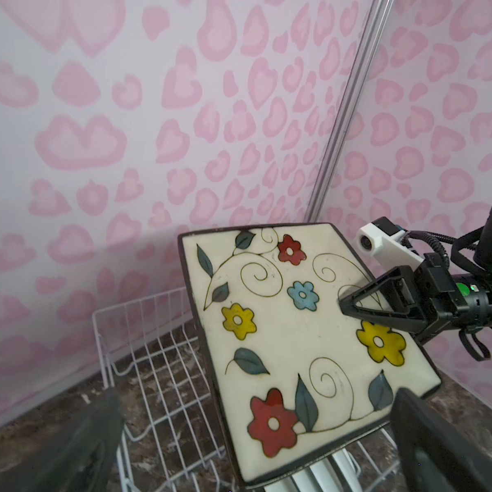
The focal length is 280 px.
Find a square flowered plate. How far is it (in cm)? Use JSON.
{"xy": [309, 370], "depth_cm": 23.9}
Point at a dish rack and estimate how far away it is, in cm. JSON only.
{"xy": [170, 452], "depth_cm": 42.5}
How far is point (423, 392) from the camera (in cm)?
25.0
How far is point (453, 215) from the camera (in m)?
0.629
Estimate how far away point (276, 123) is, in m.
0.576
